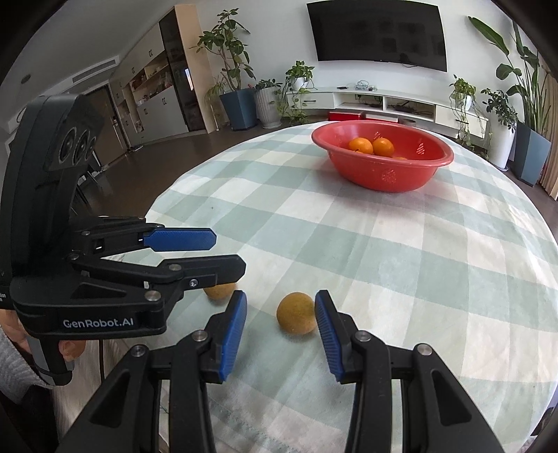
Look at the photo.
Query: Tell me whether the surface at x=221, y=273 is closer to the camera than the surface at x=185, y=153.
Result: Yes.
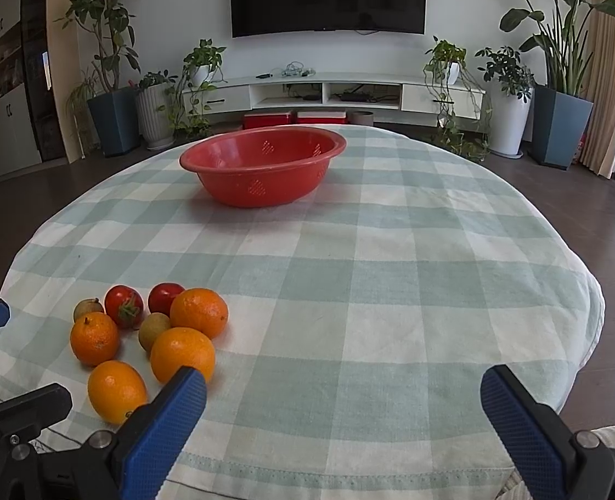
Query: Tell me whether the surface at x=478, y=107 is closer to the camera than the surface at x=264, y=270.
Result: No.
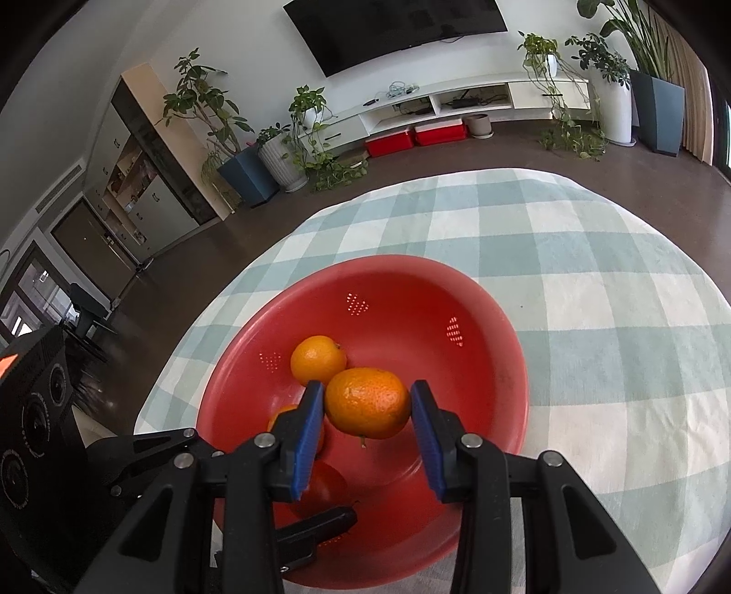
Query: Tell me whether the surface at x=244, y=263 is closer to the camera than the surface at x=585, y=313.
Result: No.
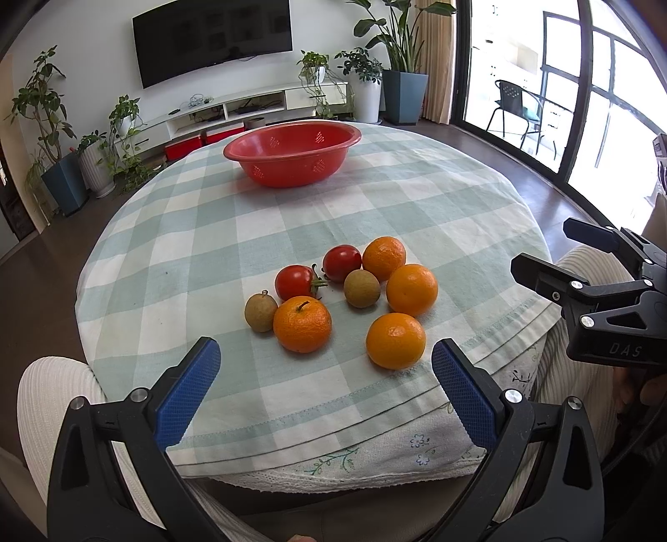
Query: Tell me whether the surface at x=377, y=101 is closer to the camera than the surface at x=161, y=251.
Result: No.
